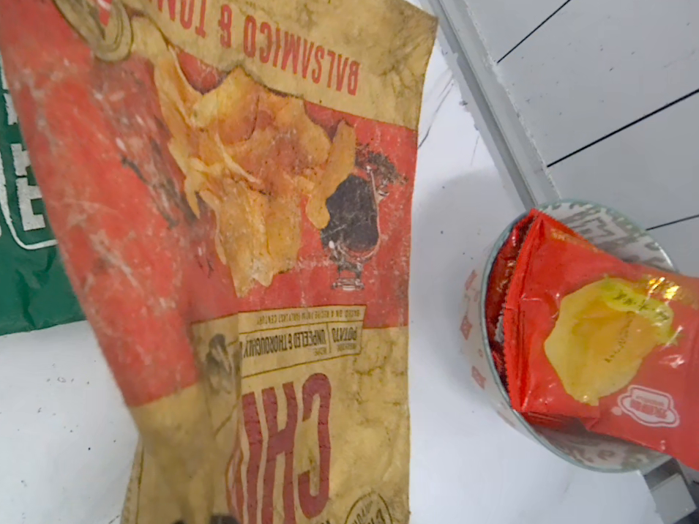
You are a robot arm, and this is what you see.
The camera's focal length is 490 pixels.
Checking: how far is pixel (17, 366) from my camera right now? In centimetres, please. The camera is 20.4cm from pixel (17, 366).
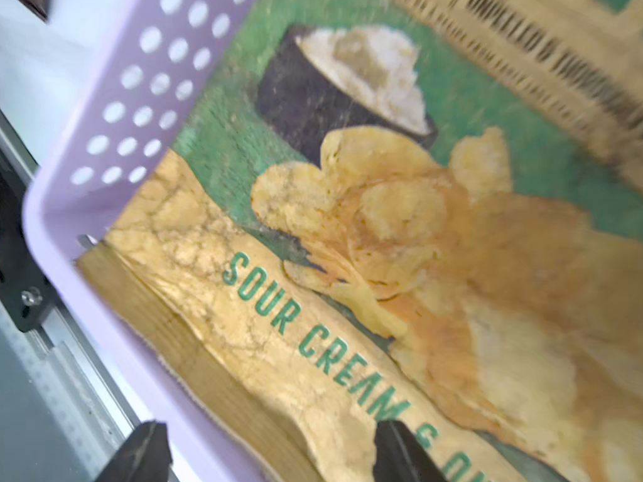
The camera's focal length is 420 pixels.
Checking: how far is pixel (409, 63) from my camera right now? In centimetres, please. The camera is 12.4cm from pixel (409, 63).
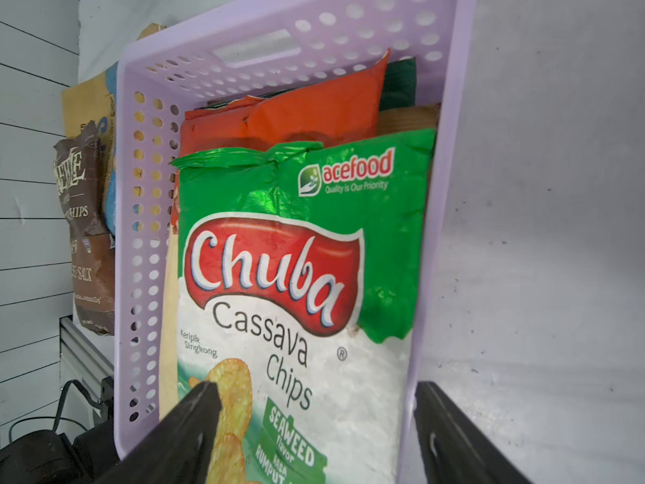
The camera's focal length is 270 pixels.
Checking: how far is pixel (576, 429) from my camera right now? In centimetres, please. The camera is 15.1cm from pixel (576, 429).
